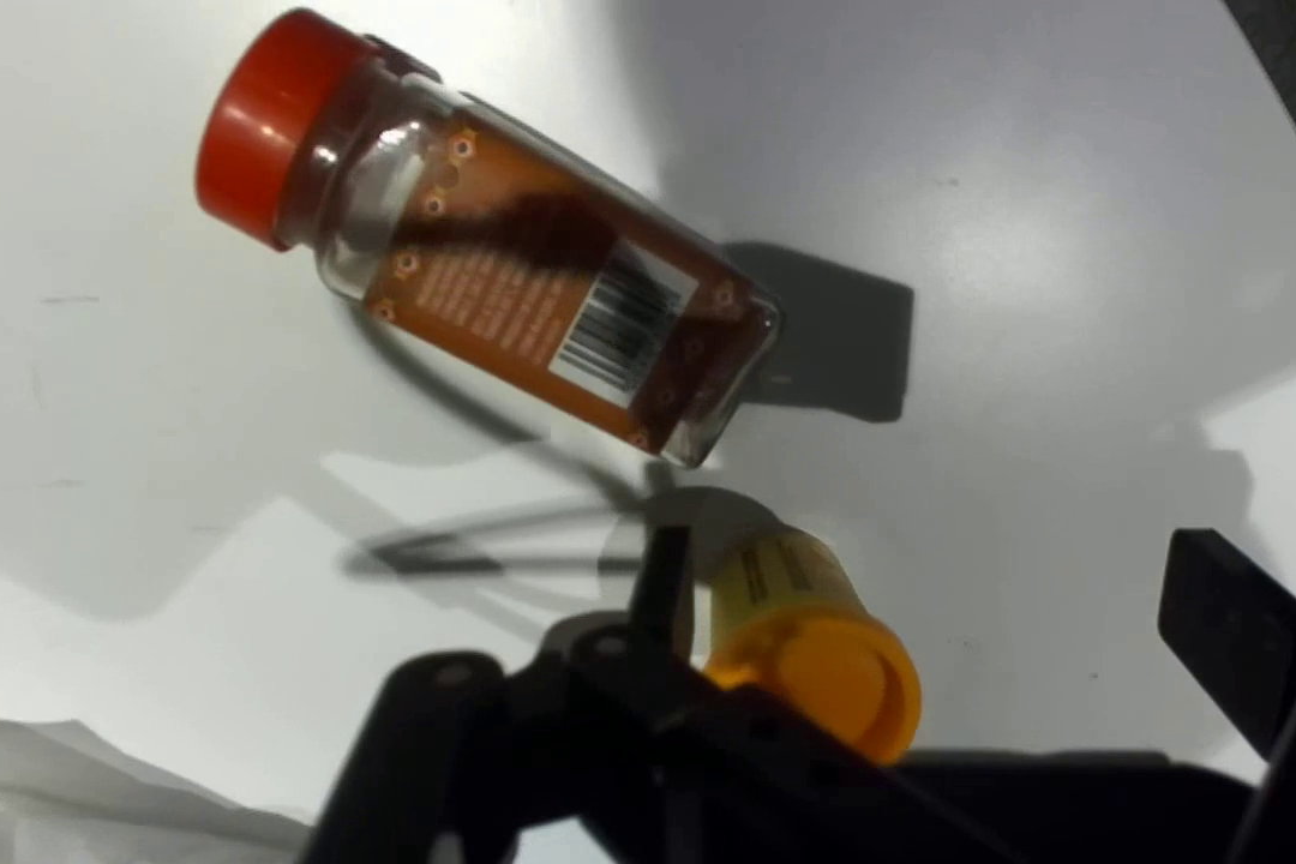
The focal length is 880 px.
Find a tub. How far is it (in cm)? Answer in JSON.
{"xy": [835, 679], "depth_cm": 19.7}
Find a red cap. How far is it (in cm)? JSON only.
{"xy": [282, 129], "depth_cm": 15.5}
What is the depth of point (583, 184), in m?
0.170
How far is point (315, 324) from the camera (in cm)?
20.7
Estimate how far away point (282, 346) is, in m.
0.208
